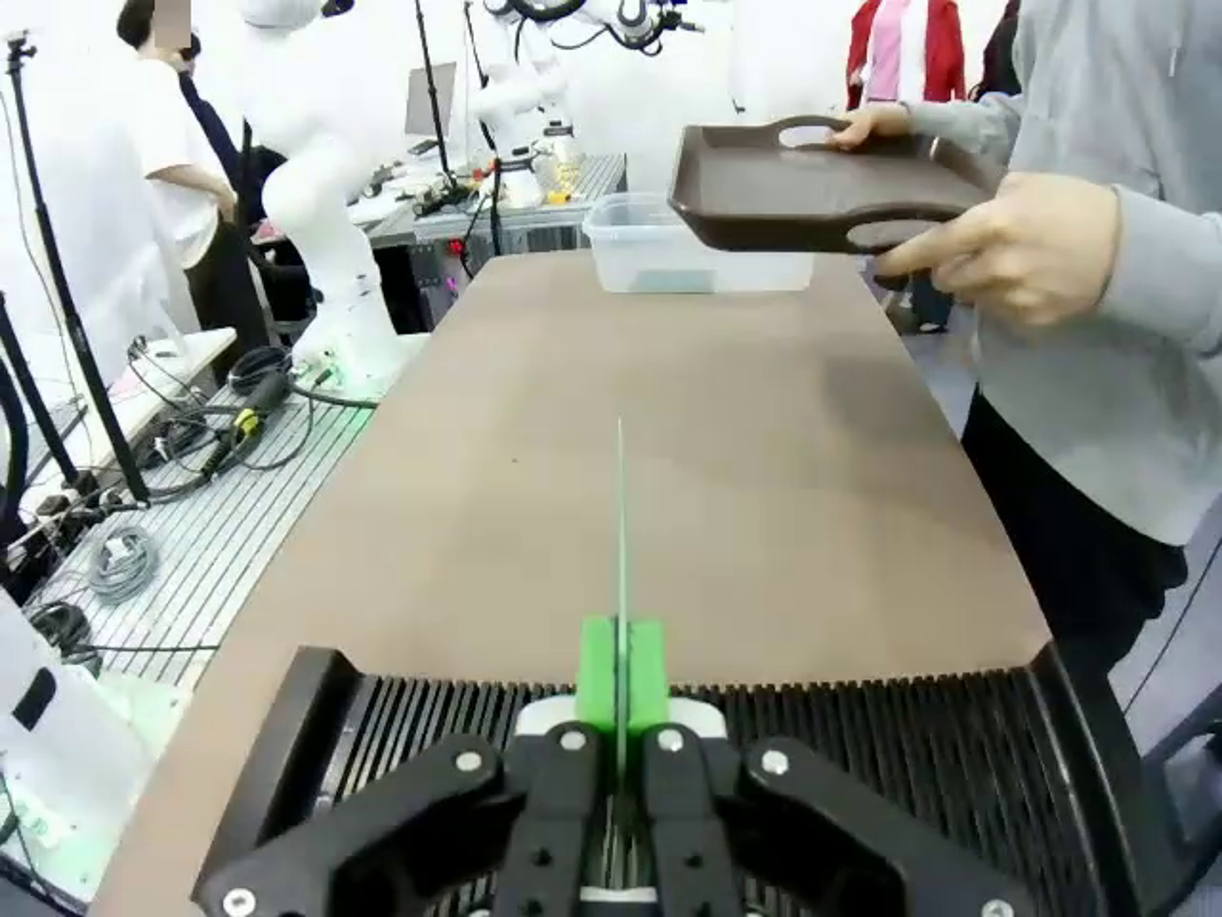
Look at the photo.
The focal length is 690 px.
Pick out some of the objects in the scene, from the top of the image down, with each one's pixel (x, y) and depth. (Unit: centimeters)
red jacket: [944, 37], 215.2 cm
computer monitor: [419, 123], 286.2 cm
black tripod stand: [453, 193], 209.6 cm
clear plastic bin: [640, 245], 86.3 cm
coiled gray cable: [121, 566], 75.0 cm
black ribbed tray: [976, 759], 31.1 cm

